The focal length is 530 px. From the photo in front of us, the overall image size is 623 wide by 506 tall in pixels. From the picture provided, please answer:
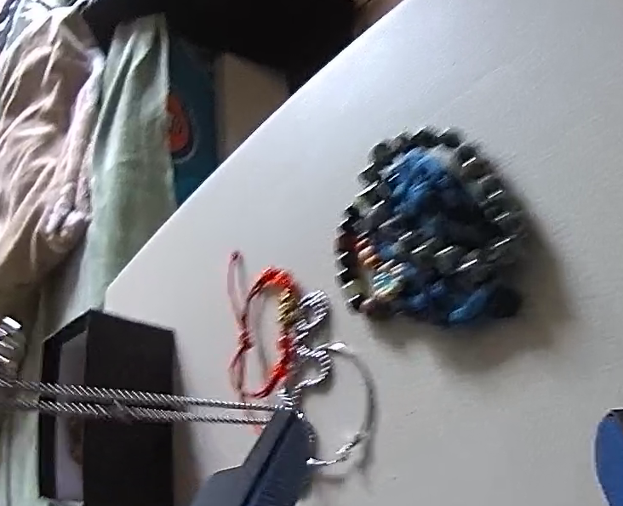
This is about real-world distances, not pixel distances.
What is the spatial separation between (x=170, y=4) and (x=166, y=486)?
2.411 ft

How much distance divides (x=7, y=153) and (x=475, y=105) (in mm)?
715

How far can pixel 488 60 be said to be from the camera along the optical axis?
0.640 feet

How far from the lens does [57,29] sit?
0.728m

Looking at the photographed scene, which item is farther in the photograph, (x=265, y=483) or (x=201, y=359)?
(x=201, y=359)

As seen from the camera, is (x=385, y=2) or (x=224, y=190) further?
(x=385, y=2)

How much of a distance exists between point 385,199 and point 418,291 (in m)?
0.038

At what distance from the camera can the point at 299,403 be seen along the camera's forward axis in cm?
22.1

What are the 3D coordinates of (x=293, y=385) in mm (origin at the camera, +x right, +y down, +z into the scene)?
(-9, 58, 226)

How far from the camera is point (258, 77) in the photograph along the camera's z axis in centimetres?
88.3

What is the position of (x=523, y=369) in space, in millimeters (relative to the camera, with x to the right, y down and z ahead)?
(65, 36, 150)

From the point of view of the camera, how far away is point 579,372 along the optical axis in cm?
13.6

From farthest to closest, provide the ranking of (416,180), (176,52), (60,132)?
(176,52)
(60,132)
(416,180)

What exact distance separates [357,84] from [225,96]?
577 mm

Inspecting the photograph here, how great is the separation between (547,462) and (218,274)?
208 millimetres

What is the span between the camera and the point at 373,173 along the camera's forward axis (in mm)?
201

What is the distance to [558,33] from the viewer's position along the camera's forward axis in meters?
0.172

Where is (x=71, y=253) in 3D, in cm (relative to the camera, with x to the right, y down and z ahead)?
(-26.9, -0.4, 53.8)

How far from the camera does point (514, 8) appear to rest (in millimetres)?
192

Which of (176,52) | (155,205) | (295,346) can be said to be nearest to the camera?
(295,346)

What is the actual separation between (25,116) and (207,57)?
12.31 inches

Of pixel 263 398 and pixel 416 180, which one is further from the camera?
pixel 263 398

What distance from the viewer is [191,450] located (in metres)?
0.274
